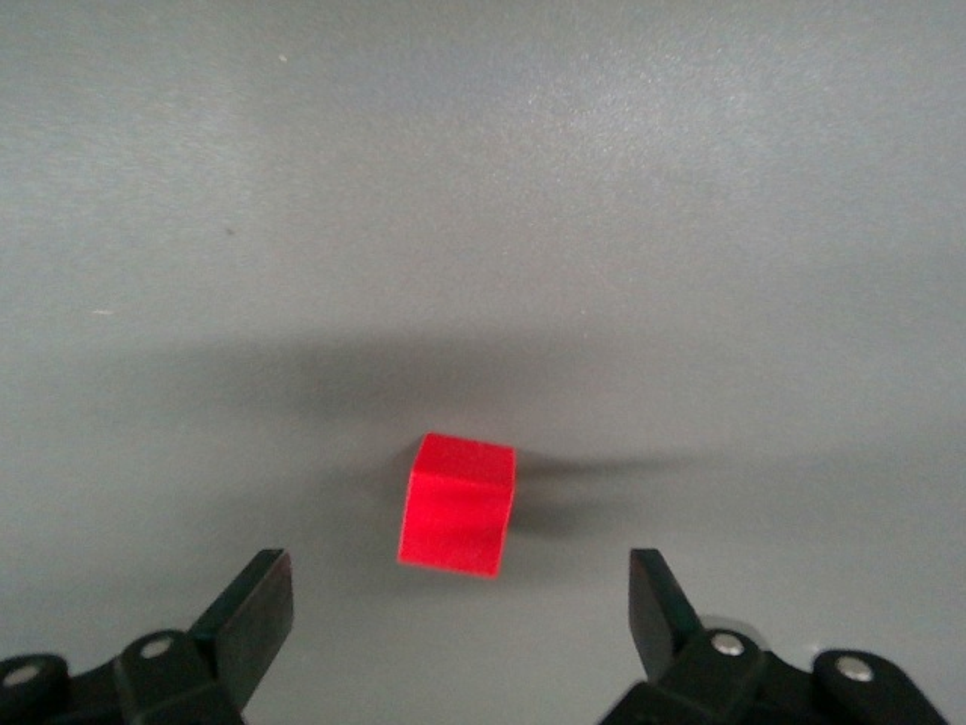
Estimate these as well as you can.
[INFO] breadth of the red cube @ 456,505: 1.4 in.
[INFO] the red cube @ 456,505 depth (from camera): 7.7 in.
